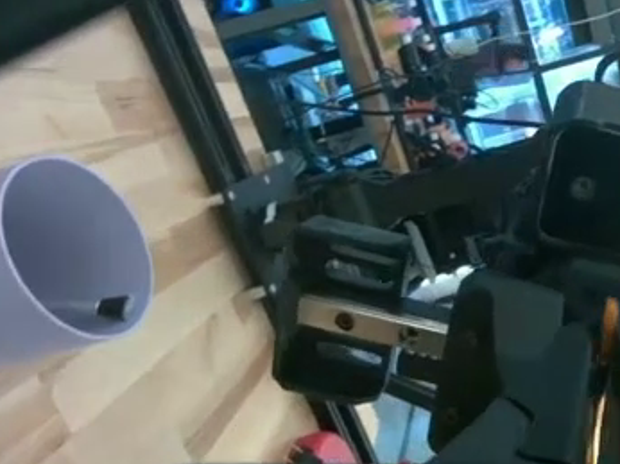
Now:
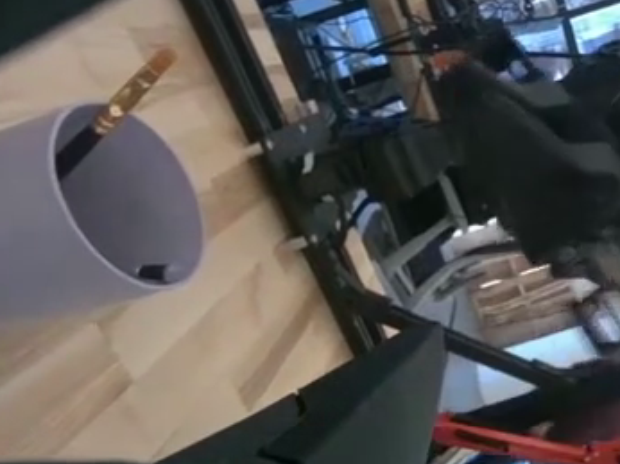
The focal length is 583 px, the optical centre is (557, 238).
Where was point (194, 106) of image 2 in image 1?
[155, 157]
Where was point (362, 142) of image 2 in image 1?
[329, 191]
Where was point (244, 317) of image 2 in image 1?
[195, 368]
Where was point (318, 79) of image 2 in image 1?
[288, 128]
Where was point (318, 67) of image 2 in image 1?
[289, 116]
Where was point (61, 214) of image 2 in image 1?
[8, 267]
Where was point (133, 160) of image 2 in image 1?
[86, 214]
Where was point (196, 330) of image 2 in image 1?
[143, 381]
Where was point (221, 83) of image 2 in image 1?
[185, 134]
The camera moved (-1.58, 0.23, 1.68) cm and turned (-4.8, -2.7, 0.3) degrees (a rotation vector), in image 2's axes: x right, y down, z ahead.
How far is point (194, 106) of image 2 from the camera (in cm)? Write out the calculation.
Same point in image 1: (155, 157)
Lens distortion: small
Without the rotation = (155, 157) rotated by (4.8, 2.7, -0.3) degrees = (188, 112)
Parallax in x = 188 - 194 = -6 px, too small to triangulate
Estimated depth ≈ 52.1 cm
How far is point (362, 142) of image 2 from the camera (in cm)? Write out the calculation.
Same point in image 1: (329, 191)
Lens distortion: small
Without the rotation = (329, 191) rotated by (4.8, 2.7, -0.3) degrees = (358, 144)
Parallax in x = 358 - 362 = -4 px, too small to triangulate
Estimated depth ≈ 60.8 cm
